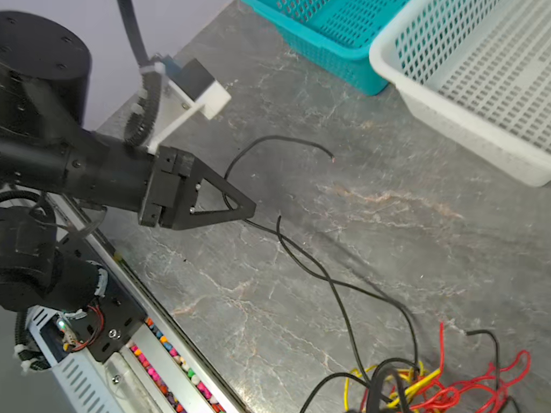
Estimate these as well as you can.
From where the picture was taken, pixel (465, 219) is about 38 centimeters away.
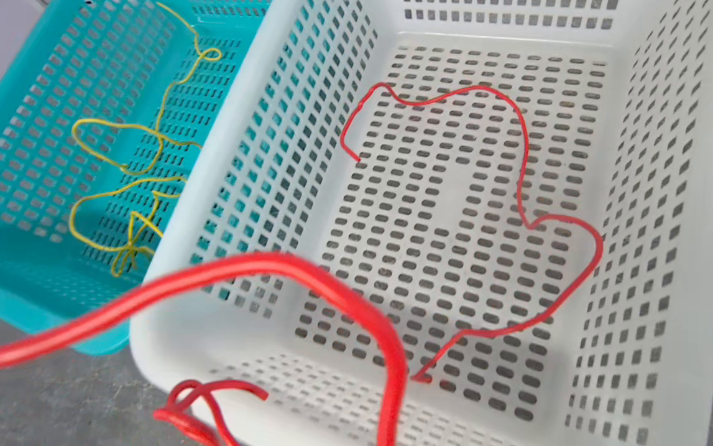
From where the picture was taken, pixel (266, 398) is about 20 centimeters away.
